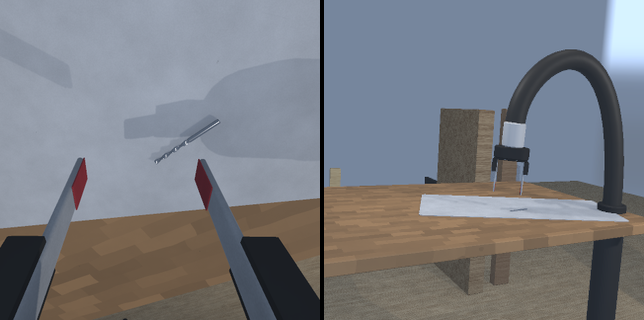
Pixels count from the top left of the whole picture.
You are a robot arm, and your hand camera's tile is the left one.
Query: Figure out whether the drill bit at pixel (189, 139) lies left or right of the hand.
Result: Going by the photo, right.
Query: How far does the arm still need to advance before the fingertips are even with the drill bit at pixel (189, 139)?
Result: Approximately 4.5 centimeters.
